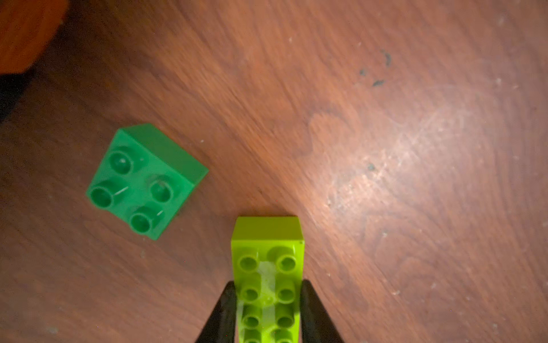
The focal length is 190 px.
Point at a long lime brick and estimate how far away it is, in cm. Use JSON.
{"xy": [266, 237], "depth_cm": 8.4}
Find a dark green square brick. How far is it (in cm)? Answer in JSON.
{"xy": [145, 181], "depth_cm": 7.7}
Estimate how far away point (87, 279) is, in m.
0.120
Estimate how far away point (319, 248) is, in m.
0.110
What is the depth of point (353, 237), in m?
0.107
